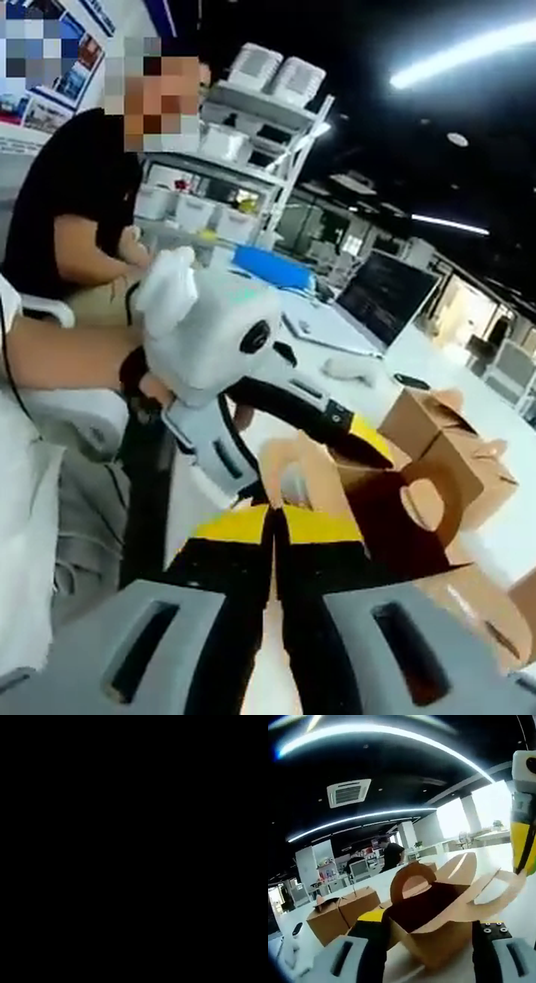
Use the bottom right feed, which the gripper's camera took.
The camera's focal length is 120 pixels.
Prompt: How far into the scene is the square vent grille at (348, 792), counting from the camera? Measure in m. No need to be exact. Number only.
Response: 2.1

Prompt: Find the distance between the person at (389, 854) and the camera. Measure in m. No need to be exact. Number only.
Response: 2.3

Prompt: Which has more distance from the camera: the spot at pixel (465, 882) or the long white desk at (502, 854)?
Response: long white desk at (502, 854)

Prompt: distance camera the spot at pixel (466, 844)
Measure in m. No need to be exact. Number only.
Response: 3.8

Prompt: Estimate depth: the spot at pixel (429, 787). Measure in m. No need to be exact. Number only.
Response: 3.3

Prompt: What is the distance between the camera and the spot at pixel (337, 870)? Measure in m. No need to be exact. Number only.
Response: 3.4

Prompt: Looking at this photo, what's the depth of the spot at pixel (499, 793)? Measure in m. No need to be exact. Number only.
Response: 2.6

